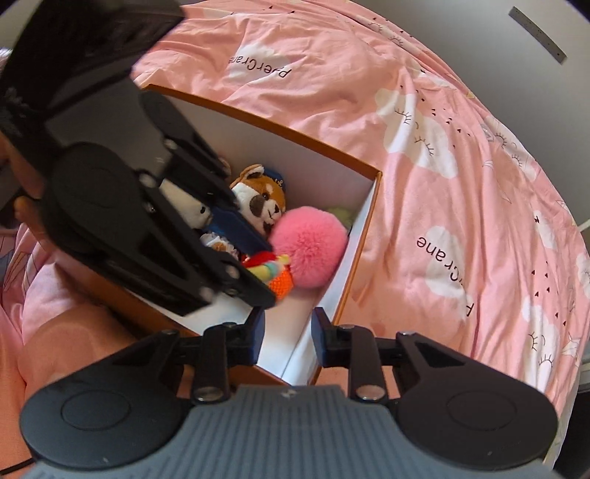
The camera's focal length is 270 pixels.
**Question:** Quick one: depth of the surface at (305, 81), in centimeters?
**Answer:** Roughly 43.5 cm.

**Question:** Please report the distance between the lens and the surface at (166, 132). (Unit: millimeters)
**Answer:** The camera is 145 mm from the surface at (166, 132).

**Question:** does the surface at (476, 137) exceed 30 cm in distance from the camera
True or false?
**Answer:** True.

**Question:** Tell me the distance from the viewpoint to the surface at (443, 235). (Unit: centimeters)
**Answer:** It's 37.6 cm away.

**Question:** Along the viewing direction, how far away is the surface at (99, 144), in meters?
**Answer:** It's roughly 0.090 m from the lens.

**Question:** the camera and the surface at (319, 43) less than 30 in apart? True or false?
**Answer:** True.

